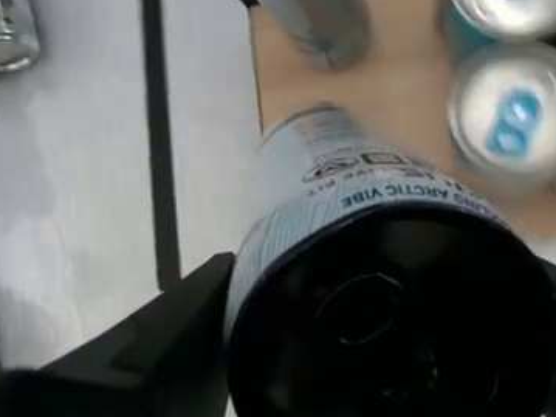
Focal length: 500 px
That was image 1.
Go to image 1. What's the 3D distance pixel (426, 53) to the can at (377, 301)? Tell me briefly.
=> Close to 27.8 centimetres.
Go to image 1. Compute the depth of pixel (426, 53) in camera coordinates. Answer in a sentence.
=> It's 32.6 centimetres away.
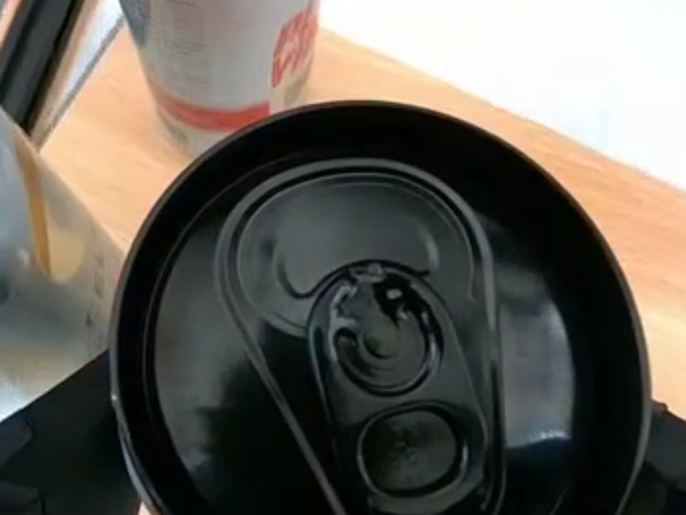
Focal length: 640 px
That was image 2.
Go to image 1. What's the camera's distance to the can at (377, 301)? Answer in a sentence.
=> That's 8.9 centimetres.
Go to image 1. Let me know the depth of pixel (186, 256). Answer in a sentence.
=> The depth is 41.9 centimetres.
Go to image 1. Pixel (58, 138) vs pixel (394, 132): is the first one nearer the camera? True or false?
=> false
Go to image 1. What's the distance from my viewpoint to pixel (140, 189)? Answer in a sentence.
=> I'd estimate 44.1 centimetres.
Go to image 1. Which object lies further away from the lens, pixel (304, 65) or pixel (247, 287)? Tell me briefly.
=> Farther: pixel (304, 65)
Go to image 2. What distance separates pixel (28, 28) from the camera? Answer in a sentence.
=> That's 26.9 centimetres.
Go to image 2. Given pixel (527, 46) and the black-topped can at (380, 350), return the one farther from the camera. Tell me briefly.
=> Farther: pixel (527, 46)
